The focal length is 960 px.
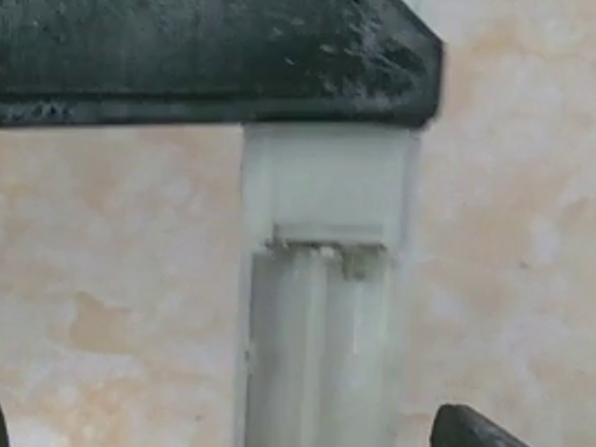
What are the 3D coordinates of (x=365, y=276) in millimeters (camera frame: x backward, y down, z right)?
(-164, 9, 11)

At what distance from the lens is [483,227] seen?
1.514ft

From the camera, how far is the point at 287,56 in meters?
0.145

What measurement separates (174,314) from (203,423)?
0.056m

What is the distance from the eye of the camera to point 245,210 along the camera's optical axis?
0.521ft

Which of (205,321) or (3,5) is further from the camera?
(205,321)

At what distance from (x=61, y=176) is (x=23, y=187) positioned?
0.021 meters

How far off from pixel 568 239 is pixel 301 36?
0.336 metres

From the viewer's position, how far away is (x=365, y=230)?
0.160 metres

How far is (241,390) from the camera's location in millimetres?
164

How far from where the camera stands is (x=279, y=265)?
16.2cm

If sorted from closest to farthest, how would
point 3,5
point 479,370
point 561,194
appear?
point 3,5 < point 479,370 < point 561,194

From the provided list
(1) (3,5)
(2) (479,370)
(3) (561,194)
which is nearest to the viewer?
(1) (3,5)

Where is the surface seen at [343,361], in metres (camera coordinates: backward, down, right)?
(-0.166, 0.024, 0.008)

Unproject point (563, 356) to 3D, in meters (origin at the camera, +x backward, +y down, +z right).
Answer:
(-0.429, 0.059, 0.116)

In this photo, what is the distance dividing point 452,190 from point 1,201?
0.230 metres

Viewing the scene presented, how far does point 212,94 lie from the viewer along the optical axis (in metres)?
0.144

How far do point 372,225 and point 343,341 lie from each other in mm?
21

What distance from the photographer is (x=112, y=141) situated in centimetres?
50.6

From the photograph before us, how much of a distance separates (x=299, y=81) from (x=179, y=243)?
13.17 inches

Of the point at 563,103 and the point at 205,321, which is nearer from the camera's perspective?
the point at 205,321

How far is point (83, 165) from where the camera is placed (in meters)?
0.500
